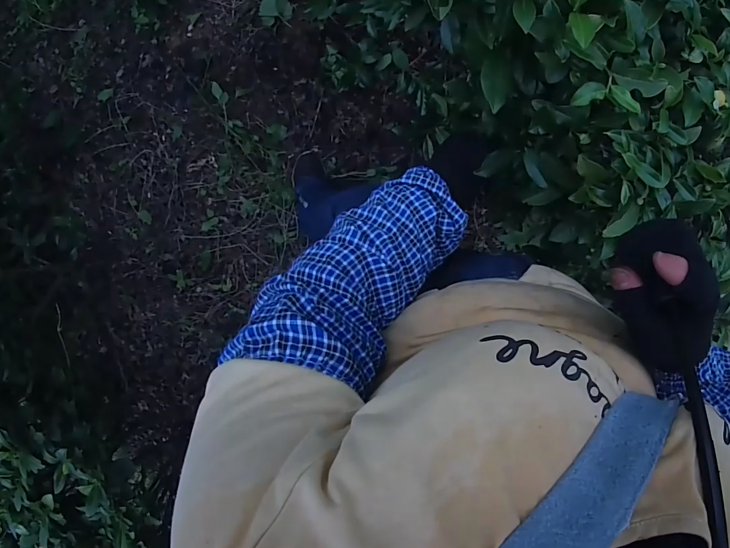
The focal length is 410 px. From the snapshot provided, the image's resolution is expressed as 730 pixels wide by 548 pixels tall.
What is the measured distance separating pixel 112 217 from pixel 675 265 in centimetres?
135.2

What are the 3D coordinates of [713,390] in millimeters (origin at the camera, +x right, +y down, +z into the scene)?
(270, 94, 225)

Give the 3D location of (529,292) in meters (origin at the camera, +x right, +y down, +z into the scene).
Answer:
(0.132, 0.015, 0.310)

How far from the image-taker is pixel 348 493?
137 millimetres

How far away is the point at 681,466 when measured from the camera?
0.143 meters

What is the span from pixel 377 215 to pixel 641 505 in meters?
0.292

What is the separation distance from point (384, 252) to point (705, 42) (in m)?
0.329

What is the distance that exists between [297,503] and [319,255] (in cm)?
20.8

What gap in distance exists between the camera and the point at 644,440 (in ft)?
0.546

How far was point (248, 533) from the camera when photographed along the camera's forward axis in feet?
0.421

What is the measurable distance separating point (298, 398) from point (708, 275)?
26.8 centimetres

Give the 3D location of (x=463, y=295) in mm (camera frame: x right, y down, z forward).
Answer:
(79, 17, 322)

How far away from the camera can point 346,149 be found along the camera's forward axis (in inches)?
42.52

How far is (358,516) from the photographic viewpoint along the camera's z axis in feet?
0.431

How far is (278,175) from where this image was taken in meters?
1.104

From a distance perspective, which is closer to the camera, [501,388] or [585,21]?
[501,388]

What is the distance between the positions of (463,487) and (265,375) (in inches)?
5.02

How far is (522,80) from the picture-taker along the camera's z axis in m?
0.350

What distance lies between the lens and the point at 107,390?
1374 mm
